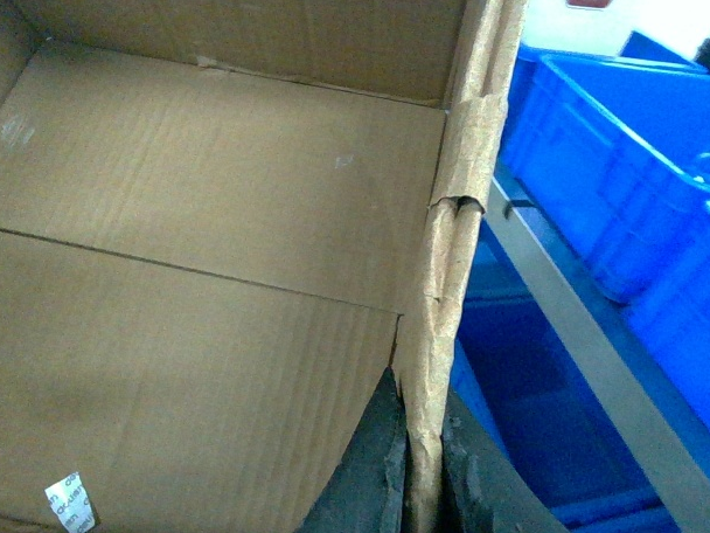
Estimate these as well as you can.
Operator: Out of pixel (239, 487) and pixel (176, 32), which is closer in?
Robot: Pixel (239, 487)
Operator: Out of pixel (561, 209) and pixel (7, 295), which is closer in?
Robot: Pixel (7, 295)
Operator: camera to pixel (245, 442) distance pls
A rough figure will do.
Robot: 10 in
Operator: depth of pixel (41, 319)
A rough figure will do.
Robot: 11 in
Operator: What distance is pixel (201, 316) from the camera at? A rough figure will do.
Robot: 11 in
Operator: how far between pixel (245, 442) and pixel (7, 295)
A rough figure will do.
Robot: 7 in
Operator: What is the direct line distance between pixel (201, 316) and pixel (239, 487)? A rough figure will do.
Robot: 4 in
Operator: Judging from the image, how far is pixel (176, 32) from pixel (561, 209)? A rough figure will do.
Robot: 20 in
